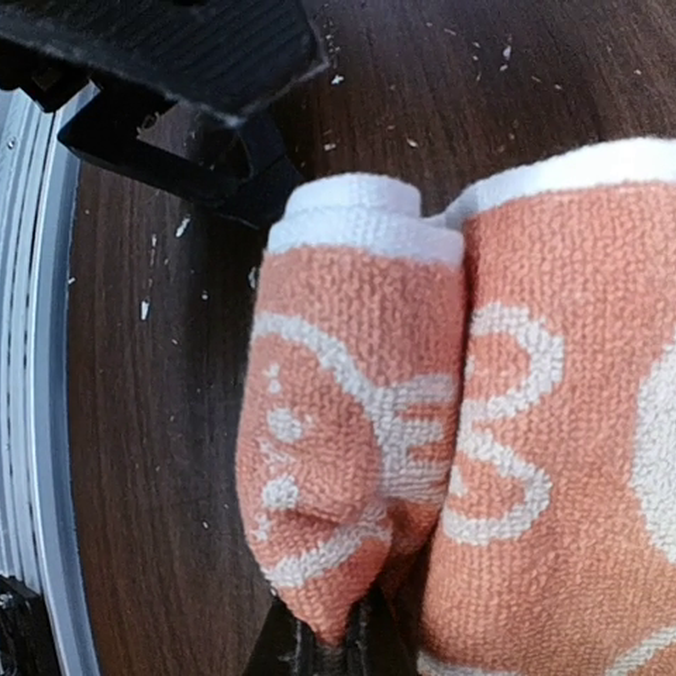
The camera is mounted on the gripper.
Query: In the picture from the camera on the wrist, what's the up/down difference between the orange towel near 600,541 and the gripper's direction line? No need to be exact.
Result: 3 centimetres up.
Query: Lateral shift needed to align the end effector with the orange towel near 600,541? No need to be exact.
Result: 4 centimetres right.
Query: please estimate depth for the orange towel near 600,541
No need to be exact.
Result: 6 centimetres.
